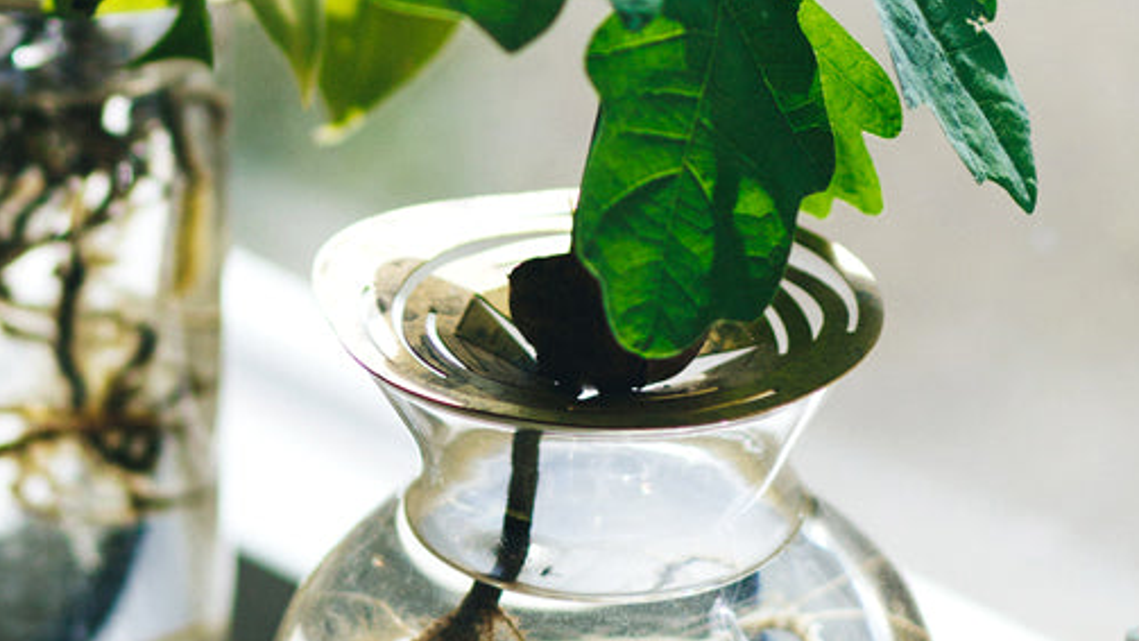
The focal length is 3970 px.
[INFO] camera-nearest of the tall cylindrical glass vase located at (50,590) and the acorn: The acorn
[INFO] longest extent of the acorn: 2.4 cm
